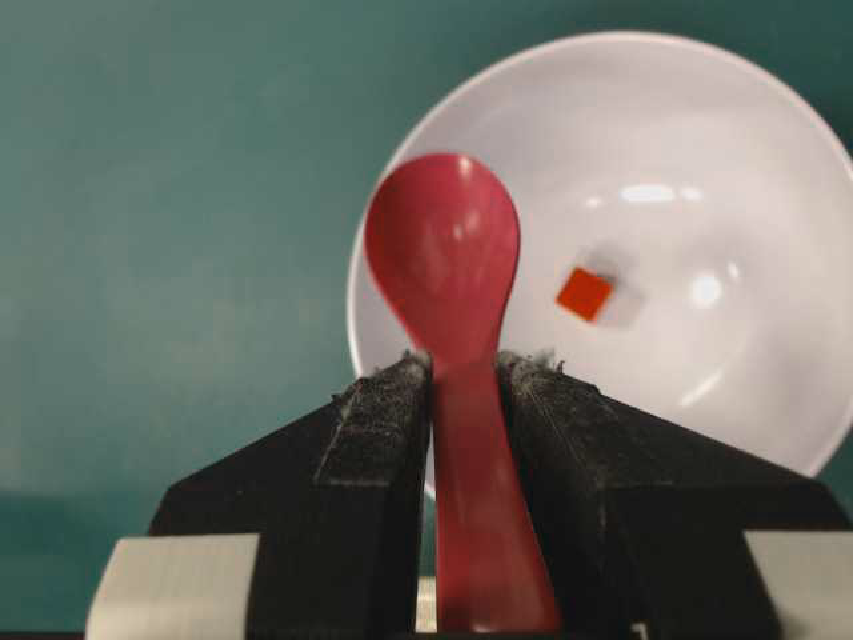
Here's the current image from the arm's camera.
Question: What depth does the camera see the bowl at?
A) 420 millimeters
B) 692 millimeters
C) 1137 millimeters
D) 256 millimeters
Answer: D

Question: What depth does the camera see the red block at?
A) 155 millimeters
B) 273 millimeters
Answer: B

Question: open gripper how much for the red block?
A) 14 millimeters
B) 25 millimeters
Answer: A

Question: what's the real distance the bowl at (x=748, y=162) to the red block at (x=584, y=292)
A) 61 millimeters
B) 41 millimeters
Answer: A

